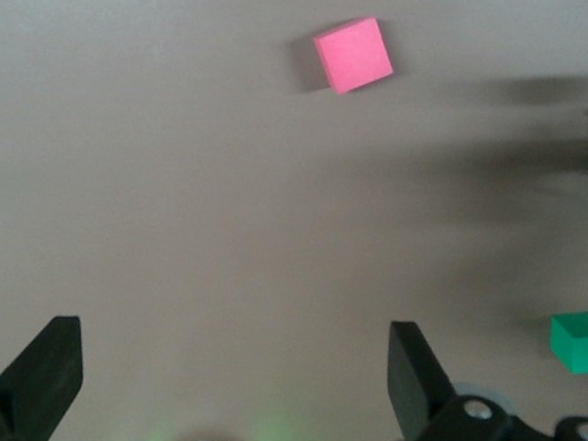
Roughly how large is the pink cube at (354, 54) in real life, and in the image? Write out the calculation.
Real span ≈ 6.2 cm
Endpoints: (324, 66), (384, 44)
Span in the image = √((384 − 324)² + (66 − 44)²) = 64 px
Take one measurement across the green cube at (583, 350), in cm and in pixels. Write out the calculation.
Real span ≈ 7.1 cm
Endpoints: (583, 313), (583, 372)
Span in the image = 372 − 313 = 59 px
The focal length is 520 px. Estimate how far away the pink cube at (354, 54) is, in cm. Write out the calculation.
Depth = focal length × real span ÷ span in the image = 520 × 6.2 ÷ 64 = 50.4 cm
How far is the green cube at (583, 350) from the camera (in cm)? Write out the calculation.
Depth = focal length × real span ÷ span in the image = 520 × 7.1 ÷ 59 = 62.6 cm
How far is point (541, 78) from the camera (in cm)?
58.4
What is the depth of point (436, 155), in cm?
60.6
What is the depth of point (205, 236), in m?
0.63
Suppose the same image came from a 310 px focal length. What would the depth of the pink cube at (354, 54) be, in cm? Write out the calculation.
Depth = focal length × real span ÷ span in the image = 310 × 6.2 ÷ 64 = 30.0 cm
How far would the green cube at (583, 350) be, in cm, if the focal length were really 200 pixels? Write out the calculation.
Depth = focal length × real span ÷ span in the image = 200 × 7.1 ÷ 59 = 24.1 cm
